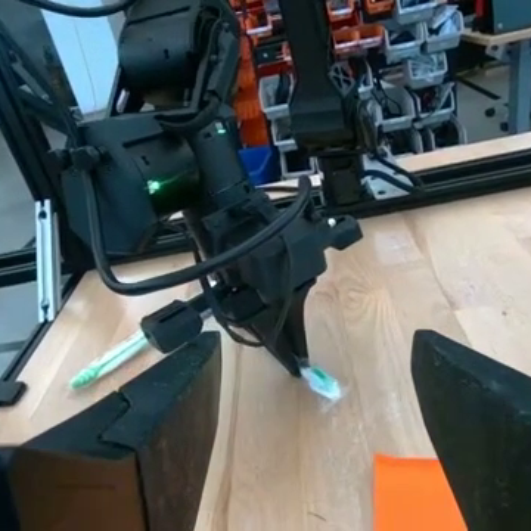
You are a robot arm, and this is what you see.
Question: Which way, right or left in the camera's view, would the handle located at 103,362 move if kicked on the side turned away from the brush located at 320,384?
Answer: right

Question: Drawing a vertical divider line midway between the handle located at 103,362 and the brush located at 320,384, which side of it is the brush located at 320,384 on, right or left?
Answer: right

